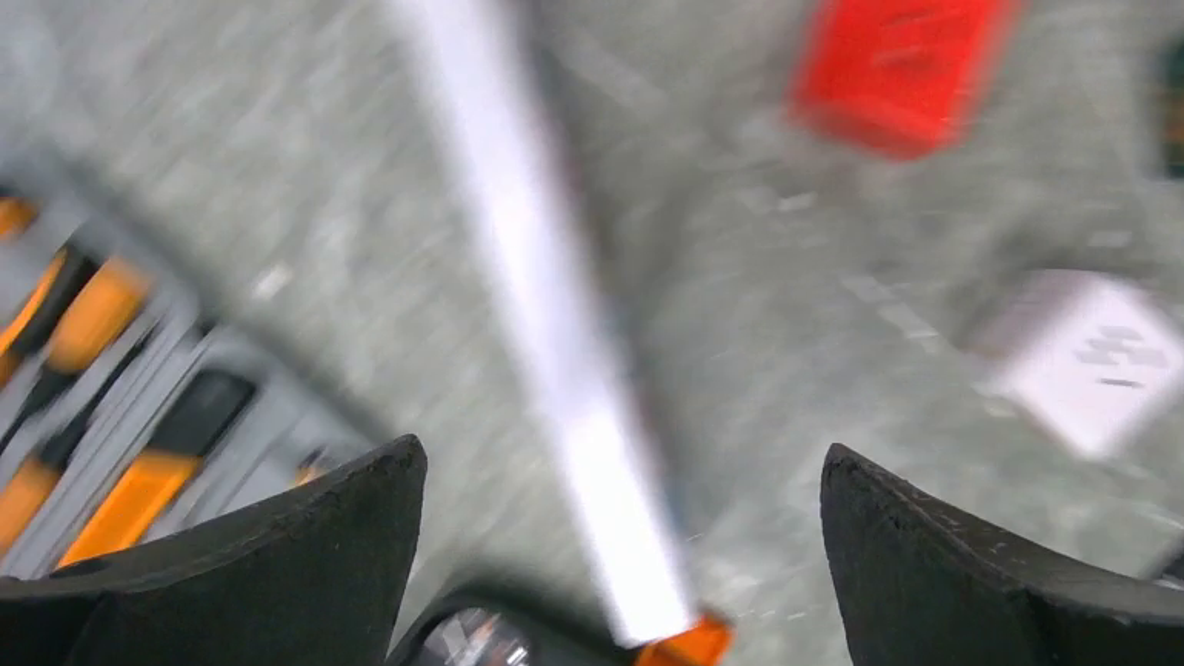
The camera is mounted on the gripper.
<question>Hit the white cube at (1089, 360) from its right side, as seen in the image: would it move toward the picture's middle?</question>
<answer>yes</answer>
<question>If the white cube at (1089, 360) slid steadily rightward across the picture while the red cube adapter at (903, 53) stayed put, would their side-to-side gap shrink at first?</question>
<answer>no</answer>
